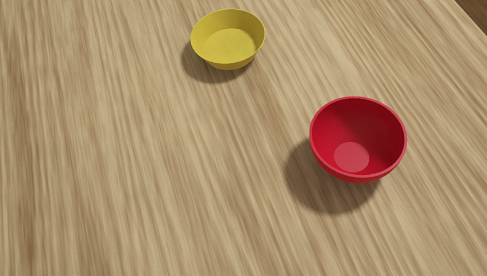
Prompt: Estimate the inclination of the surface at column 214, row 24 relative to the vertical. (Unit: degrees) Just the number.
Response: 26

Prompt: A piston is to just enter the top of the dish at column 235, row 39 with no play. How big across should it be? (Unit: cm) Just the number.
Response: 9.2

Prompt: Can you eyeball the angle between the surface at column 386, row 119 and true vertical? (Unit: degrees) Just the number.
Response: 15

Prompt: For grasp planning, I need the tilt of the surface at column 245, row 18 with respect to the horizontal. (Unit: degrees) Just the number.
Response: 64

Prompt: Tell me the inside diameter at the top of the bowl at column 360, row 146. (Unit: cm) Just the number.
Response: 9.0

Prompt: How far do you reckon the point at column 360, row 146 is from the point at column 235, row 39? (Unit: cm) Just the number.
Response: 21.7

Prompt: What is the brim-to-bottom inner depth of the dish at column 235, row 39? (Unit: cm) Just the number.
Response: 2.3

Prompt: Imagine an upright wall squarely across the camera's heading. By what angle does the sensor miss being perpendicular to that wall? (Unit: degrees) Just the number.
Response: 32

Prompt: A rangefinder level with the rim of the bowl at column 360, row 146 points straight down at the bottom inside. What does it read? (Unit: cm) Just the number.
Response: 4.5

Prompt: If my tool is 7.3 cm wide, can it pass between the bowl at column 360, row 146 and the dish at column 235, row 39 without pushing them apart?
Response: yes

